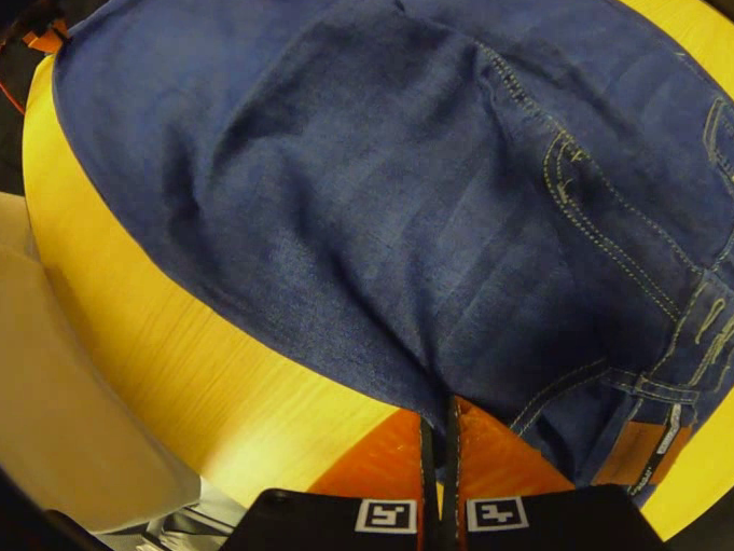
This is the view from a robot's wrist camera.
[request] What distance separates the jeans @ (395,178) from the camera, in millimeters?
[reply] 138 mm
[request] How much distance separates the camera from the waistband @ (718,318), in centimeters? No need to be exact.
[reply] 10 cm
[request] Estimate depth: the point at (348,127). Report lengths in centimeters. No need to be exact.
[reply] 14 cm
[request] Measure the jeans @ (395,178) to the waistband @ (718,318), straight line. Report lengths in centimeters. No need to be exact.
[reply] 18 cm
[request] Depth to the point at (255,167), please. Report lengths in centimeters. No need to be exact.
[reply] 15 cm
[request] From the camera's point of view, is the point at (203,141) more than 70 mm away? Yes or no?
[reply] Yes
